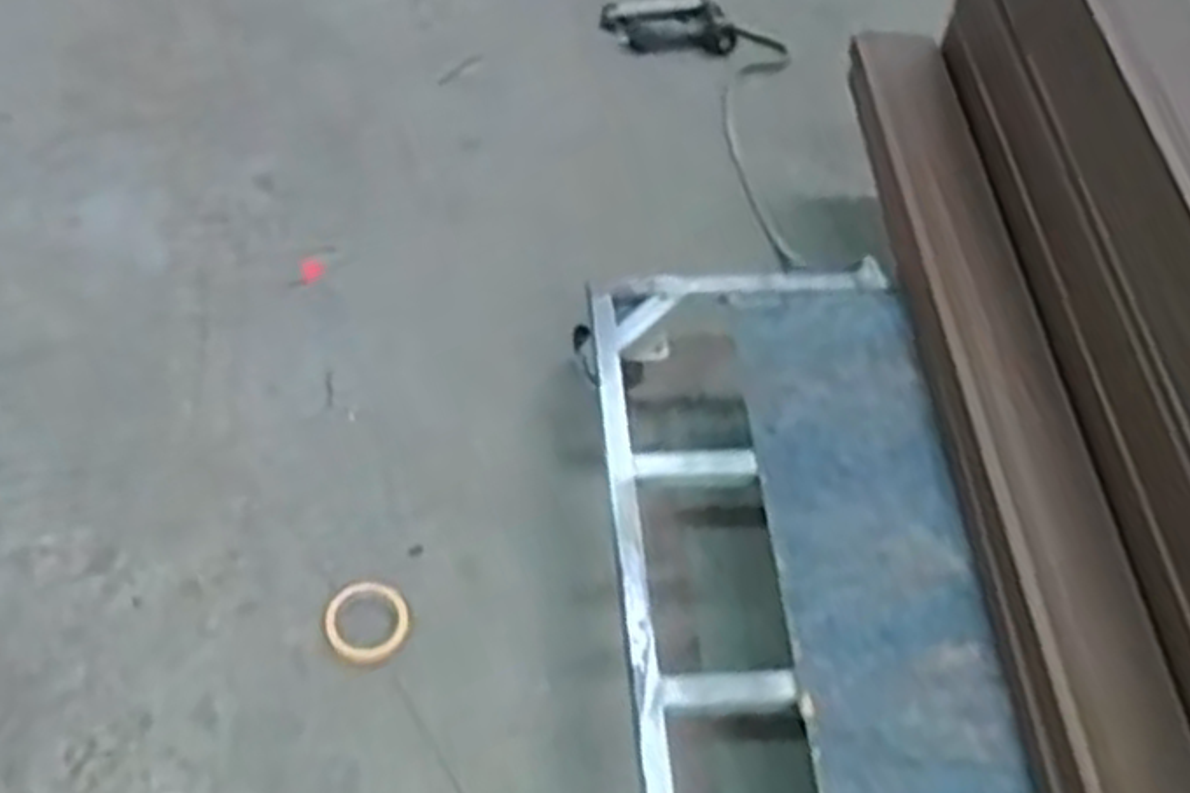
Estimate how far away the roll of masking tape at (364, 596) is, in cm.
154.2
